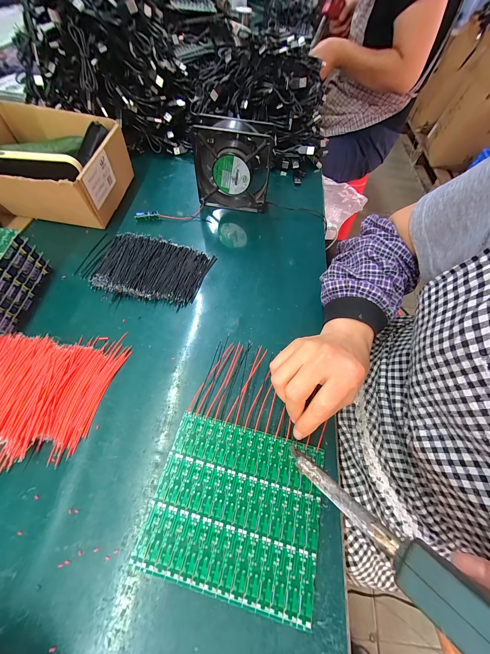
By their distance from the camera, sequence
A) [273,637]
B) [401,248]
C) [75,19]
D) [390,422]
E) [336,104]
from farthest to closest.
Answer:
[336,104] → [75,19] → [401,248] → [390,422] → [273,637]

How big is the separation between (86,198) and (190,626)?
0.487m

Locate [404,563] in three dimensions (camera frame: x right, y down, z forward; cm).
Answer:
(9.4, 13.8, 13.6)

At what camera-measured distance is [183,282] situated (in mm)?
336

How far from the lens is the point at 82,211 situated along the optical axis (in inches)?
14.05

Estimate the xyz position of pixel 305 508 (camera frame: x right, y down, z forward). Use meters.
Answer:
(0.055, 0.166, 0.213)

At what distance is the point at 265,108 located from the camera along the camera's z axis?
0.443m

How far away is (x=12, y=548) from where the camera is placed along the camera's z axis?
0.662ft

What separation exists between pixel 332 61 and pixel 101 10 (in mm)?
666

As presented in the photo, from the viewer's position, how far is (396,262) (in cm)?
30.7

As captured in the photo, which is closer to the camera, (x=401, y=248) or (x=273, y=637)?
(x=273, y=637)

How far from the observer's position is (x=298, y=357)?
22.6 cm

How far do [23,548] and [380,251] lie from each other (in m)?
0.486

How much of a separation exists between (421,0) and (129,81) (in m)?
0.749

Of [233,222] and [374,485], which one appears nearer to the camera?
[374,485]

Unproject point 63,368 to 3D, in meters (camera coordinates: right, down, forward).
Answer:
(-0.204, 0.046, 0.260)

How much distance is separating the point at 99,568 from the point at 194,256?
0.360 meters

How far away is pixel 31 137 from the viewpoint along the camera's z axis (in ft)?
1.336

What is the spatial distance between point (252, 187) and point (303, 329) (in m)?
0.350

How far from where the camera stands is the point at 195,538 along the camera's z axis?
0.658ft

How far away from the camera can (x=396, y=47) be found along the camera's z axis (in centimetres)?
63.7

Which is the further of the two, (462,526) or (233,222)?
(233,222)

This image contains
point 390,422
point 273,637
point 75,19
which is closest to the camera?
point 273,637
